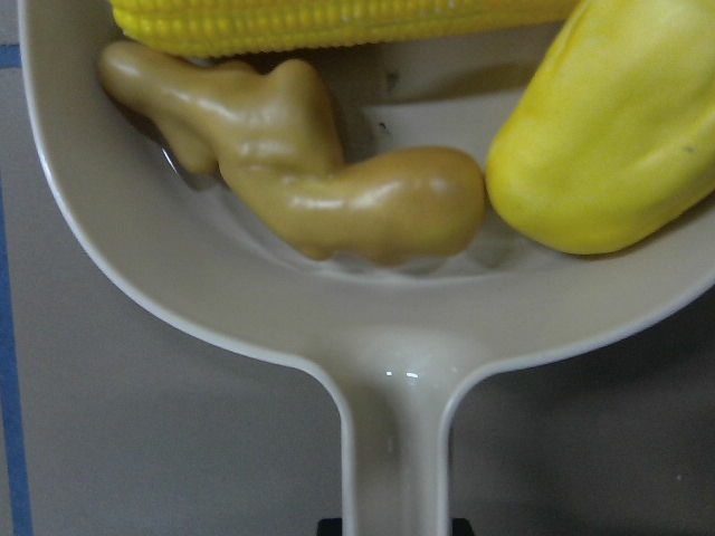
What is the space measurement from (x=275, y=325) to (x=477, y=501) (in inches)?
4.50

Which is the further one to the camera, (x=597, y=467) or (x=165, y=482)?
(x=165, y=482)

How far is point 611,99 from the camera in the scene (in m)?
0.135

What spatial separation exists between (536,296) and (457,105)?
75 millimetres

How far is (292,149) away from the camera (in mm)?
161

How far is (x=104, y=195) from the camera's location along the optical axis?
0.535 feet

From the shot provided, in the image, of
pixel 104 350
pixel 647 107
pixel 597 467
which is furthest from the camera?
pixel 104 350

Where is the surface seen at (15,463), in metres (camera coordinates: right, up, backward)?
(-0.156, -0.088, -0.234)

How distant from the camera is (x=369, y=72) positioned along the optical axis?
0.626ft

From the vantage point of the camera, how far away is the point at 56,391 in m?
0.226

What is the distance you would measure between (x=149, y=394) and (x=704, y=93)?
0.219 metres

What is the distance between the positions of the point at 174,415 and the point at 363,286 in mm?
103

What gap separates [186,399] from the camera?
0.714 feet

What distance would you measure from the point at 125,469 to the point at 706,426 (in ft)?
0.769

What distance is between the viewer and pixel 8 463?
0.235m

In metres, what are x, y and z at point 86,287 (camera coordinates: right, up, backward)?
(-0.113, -0.007, -0.217)

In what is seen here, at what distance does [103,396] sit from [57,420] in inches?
1.03

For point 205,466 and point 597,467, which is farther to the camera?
point 205,466

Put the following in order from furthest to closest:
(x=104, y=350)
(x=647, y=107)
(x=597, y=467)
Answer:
(x=104, y=350), (x=597, y=467), (x=647, y=107)

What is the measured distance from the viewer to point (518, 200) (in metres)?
0.155

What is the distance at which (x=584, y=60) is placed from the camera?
13.6cm

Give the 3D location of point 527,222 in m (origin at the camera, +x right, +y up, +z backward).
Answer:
(0.052, 0.015, -0.158)

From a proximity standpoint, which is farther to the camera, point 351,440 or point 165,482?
point 165,482
